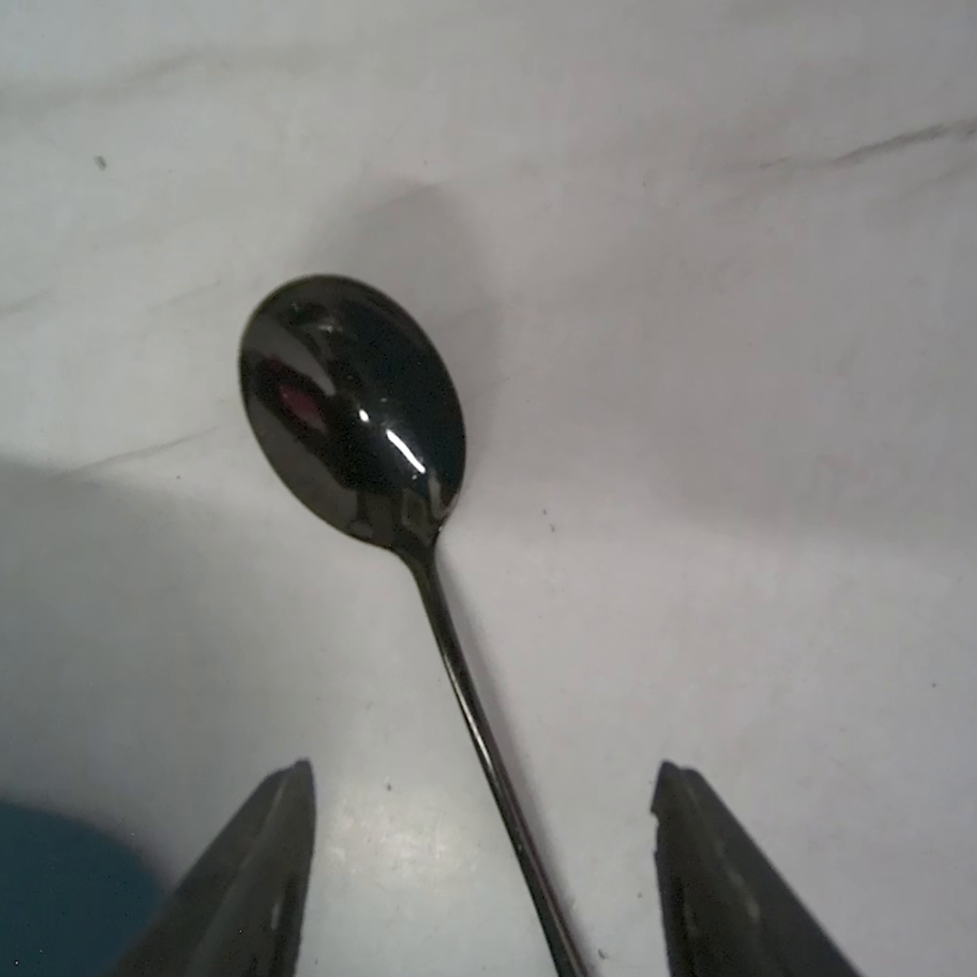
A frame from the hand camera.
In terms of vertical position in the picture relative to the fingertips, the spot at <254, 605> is further up.
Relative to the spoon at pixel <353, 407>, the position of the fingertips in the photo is lower.
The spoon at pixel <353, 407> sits 6.2 centimetres from the gripper's fingertips.
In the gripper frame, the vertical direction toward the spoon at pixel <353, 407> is up.
